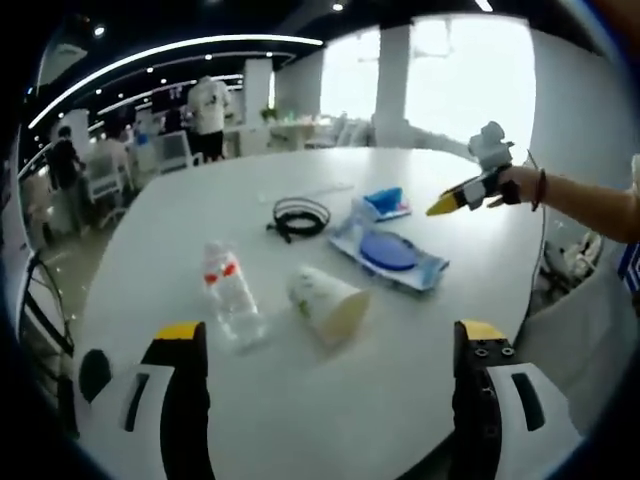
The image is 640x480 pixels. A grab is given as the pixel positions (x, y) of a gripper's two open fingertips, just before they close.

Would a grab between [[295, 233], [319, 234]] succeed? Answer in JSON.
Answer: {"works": false, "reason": "too_narrow"}

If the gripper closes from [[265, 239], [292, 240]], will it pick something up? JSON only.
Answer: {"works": false, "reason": "slips"}

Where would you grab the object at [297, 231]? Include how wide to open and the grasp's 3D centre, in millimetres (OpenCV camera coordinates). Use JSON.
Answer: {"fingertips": [[269, 219], [294, 219]], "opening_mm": 51, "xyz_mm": [-95, -32, 430]}

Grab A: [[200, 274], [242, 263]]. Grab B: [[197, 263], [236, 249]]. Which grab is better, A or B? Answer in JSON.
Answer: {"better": "A", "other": "off_balance"}

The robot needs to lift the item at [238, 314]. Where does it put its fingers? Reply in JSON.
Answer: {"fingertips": [[200, 290], [248, 274]]}

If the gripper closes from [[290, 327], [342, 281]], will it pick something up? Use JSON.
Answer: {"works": true}

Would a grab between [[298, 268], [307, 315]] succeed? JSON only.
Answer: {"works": false, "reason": "finger_hits_object"}

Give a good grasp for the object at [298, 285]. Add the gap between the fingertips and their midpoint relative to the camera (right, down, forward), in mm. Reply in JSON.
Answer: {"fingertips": [[308, 329], [373, 296]], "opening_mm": 86, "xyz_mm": [16, 83, 216]}

